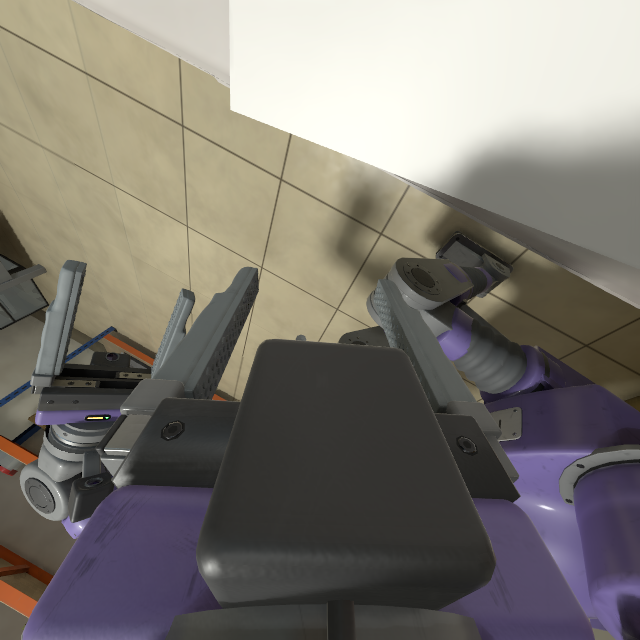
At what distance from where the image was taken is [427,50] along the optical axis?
0.375 ft

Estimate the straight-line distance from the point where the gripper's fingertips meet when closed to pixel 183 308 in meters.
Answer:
0.135

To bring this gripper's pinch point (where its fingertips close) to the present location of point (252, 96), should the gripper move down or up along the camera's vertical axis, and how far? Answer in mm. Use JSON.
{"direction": "up", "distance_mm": 110}

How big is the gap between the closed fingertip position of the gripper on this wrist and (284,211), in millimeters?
702

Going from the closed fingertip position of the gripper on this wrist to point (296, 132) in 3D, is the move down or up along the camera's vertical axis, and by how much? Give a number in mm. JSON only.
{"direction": "up", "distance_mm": 91}

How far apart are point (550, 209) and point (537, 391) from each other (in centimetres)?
32.2

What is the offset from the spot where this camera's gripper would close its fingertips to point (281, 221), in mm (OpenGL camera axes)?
(-123, 295, -642)

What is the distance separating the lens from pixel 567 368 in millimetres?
391

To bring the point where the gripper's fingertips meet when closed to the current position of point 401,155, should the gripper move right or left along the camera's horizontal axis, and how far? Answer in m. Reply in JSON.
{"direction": "right", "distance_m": 0.047}

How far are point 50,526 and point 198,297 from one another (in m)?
1.590

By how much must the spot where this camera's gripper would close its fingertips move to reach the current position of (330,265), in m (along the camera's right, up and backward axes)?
(0.037, 0.161, -0.678)

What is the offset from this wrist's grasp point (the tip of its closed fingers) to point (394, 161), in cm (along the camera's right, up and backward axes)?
(4.4, 6.8, 2.3)

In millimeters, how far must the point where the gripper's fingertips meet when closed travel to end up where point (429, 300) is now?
254

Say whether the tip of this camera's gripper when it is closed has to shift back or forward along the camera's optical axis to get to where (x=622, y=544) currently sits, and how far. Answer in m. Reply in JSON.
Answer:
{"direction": "forward", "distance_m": 0.022}

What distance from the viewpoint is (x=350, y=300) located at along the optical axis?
2.970 feet

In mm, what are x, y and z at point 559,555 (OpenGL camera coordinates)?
(264, -260, -276)

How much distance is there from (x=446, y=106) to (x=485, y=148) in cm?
2.9

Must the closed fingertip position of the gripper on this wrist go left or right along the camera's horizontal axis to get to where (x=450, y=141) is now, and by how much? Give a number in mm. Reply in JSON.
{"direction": "right", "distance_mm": 69}

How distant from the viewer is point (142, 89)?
2.326 ft

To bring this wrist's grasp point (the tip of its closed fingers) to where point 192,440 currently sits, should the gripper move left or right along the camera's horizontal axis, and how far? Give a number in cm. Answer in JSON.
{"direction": "left", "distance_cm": 2.6}
